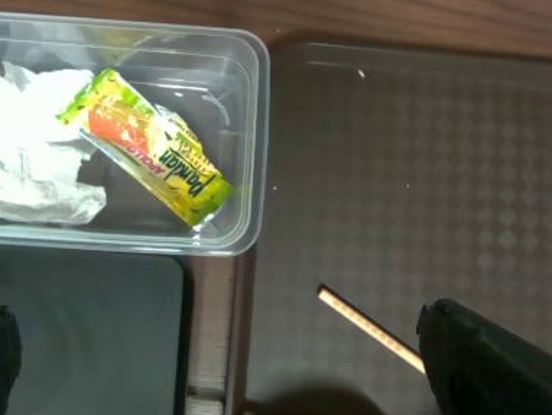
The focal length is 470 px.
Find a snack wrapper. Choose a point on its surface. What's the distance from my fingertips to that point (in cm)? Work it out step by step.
Where the fingertips would meet: at (211, 327), depth ≈ 9.5 cm
Snack wrapper: at (136, 130), depth ≈ 35.0 cm
Forward = object depth − fingertip depth = 35.0 − 9.5 = 25.5 cm
Right of the fingertips ≈ -5.8 cm
Down from the fingertips ≈ -5.7 cm
Distance = √(forward² + right² + down²) = √(25.5² + (-5.8)² + (-5.7)²) = 26.8 cm
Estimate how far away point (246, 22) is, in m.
0.389
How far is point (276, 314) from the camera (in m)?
0.356
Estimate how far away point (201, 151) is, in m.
0.354
